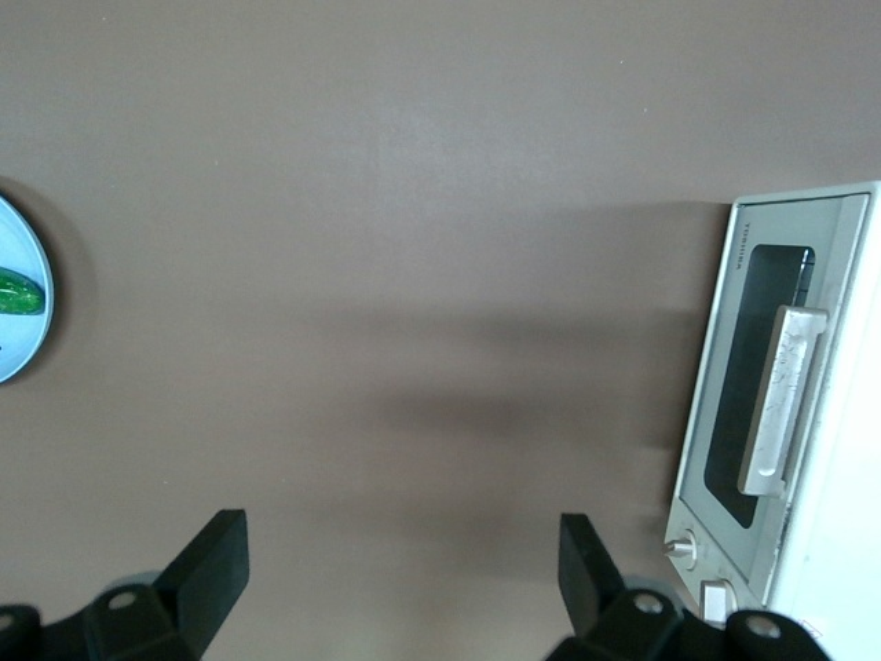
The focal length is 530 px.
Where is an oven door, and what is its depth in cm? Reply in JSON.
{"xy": [771, 413], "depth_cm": 35.5}
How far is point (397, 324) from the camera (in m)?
0.546
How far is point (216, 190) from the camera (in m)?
0.526
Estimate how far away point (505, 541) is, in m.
0.589
